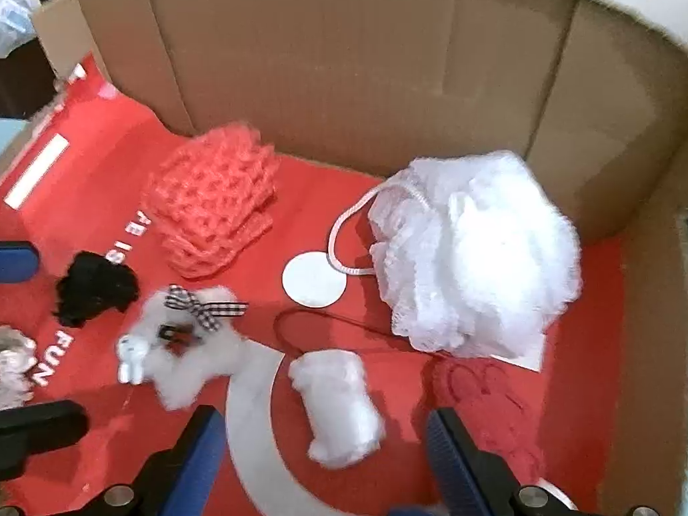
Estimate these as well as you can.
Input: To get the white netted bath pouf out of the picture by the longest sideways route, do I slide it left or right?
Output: left
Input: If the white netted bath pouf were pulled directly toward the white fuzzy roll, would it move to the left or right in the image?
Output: left
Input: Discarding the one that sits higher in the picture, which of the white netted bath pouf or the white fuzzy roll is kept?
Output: the white fuzzy roll
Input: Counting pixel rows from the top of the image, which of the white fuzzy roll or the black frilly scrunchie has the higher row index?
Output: the white fuzzy roll
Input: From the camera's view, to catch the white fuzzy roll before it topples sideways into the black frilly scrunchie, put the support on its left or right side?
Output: left
